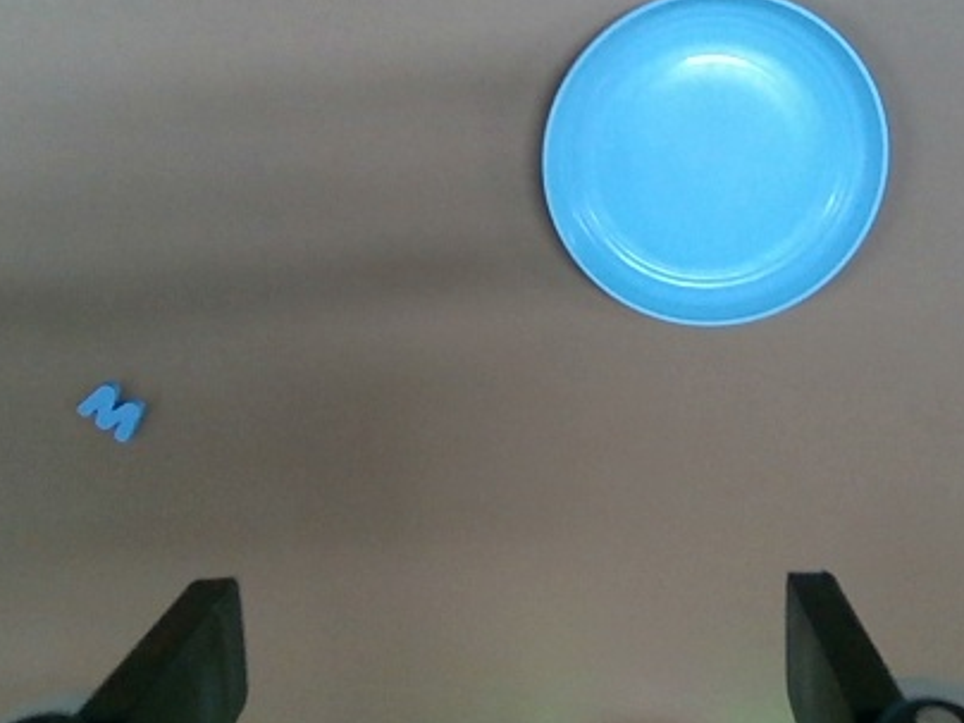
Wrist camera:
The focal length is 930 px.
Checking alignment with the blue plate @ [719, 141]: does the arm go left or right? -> Right
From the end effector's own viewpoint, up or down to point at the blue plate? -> Up
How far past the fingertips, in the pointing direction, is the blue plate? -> 39 centimeters
